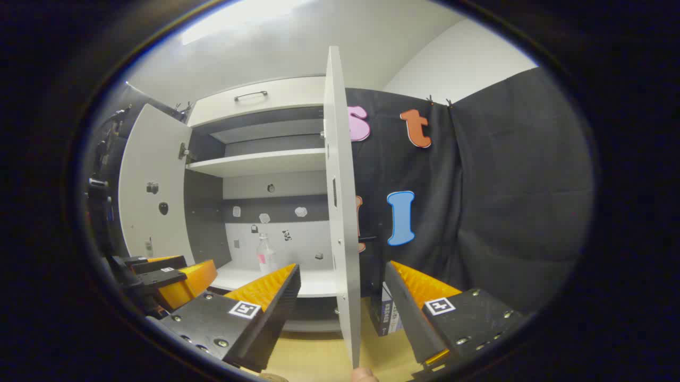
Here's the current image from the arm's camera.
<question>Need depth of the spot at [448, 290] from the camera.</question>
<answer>7.9 cm</answer>
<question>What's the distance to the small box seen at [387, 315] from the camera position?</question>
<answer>48.0 cm</answer>
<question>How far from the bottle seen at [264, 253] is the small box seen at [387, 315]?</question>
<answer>56.7 cm</answer>
